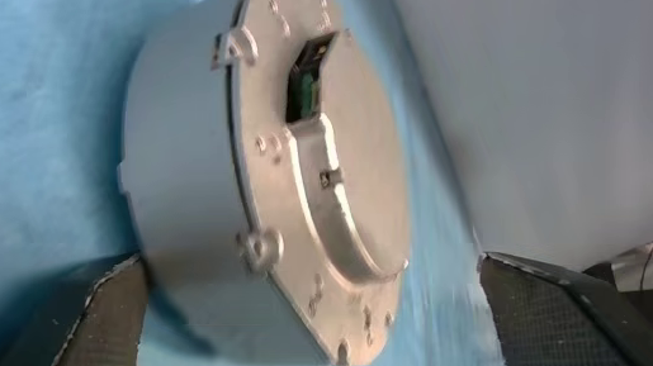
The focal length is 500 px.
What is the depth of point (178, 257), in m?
0.093
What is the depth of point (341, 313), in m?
0.106
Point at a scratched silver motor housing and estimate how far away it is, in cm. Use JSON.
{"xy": [271, 215], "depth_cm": 8.8}
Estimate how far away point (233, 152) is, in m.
0.085
